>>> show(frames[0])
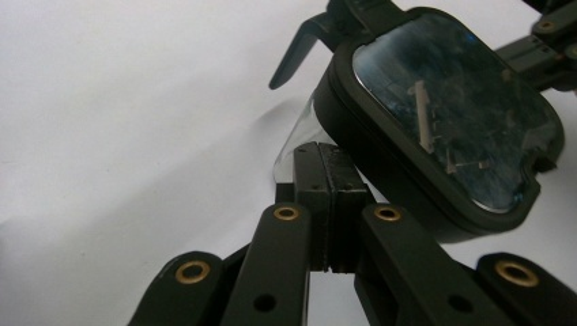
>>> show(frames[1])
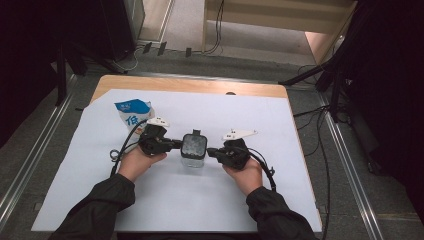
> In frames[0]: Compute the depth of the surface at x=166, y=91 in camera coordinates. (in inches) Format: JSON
{"result_in": 6.5}
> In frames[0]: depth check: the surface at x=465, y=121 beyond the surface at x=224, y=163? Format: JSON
{"result": false}
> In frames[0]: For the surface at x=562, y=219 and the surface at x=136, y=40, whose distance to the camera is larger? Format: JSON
{"result": "surface at x=562, y=219"}
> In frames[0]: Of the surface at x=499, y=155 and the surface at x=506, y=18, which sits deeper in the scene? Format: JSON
{"result": "surface at x=506, y=18"}
